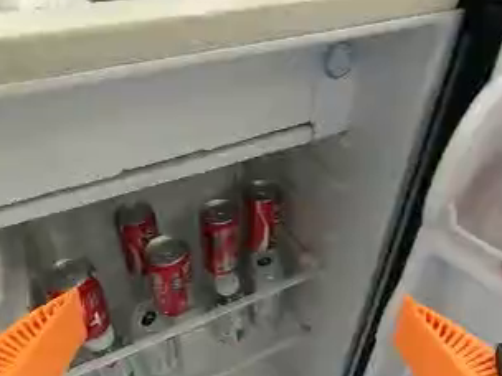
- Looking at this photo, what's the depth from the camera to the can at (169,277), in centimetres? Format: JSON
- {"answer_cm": 49.3}
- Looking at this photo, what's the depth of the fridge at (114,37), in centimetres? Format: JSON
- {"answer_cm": 20.3}
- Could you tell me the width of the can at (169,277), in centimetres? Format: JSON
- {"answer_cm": 5.5}
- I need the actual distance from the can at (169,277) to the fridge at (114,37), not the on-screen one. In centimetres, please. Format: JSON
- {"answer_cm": 33.7}
